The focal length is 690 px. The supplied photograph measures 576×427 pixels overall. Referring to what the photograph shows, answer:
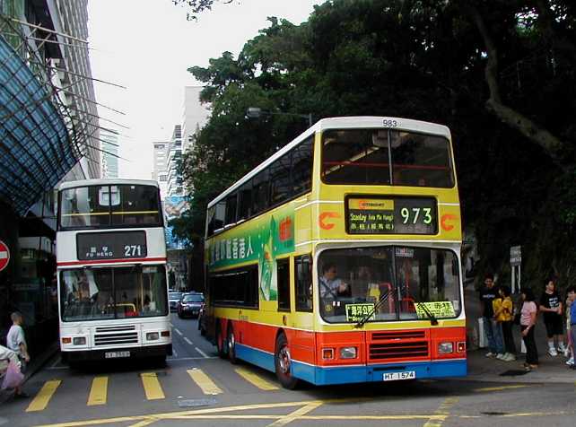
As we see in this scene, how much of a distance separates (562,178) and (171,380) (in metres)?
13.8

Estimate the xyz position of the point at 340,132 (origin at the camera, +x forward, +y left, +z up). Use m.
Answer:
(11.24, -0.85, 1.31)

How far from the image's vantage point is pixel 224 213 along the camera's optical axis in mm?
18578

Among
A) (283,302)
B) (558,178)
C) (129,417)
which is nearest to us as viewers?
(129,417)

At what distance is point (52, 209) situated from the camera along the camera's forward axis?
38.8 metres

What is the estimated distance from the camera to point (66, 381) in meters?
15.5

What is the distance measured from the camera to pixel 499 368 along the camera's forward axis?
1430 cm

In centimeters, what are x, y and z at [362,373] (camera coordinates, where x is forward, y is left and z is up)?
(1070, -115, -247)

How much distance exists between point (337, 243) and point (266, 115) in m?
21.6

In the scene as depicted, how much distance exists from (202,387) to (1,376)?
3.63 m

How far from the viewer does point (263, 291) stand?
1384 cm

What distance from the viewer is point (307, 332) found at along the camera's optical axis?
1104 cm

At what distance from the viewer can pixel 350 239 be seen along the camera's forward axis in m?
10.8

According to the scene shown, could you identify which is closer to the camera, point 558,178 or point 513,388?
point 513,388

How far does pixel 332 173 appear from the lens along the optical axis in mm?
11008

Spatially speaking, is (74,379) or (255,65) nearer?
(74,379)

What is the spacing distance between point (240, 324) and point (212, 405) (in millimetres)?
5072

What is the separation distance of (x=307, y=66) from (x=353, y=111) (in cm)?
1069

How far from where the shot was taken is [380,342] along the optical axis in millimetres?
10781

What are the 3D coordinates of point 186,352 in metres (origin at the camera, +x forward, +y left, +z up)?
(21.12, 3.10, -4.24)

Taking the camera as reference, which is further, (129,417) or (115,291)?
(115,291)

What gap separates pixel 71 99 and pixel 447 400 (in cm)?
4318

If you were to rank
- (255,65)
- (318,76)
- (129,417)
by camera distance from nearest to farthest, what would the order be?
(129,417) → (318,76) → (255,65)
